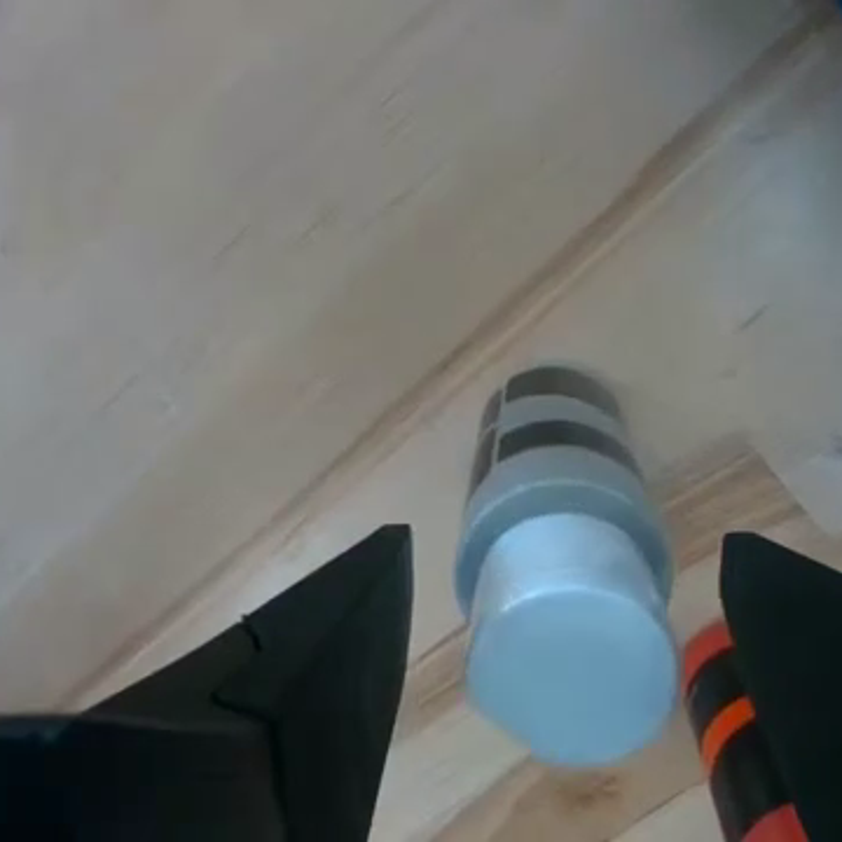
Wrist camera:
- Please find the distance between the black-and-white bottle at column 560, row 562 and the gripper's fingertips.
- The gap is 0.016m.
